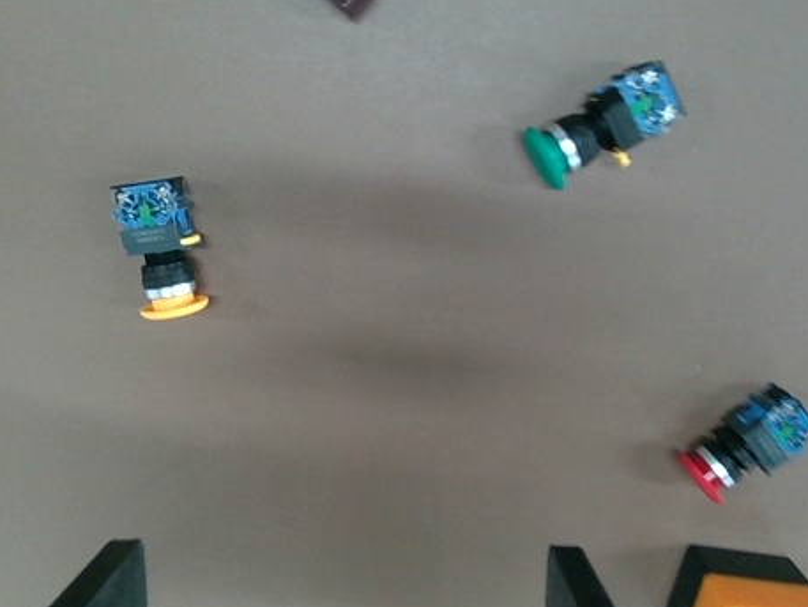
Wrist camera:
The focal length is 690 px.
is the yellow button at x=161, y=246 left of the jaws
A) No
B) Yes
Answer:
B)
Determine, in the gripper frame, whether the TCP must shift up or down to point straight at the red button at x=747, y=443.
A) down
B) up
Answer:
A)
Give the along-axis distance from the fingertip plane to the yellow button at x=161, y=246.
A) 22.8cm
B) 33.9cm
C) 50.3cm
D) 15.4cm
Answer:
A)
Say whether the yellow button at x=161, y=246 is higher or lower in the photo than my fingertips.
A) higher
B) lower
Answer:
A)
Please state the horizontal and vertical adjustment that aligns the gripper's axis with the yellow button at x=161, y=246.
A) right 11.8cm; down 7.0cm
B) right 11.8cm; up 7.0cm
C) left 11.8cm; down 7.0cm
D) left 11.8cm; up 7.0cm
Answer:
D)
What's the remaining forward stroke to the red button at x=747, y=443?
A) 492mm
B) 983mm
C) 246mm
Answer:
C)
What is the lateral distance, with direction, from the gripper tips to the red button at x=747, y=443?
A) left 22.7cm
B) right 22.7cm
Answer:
B)
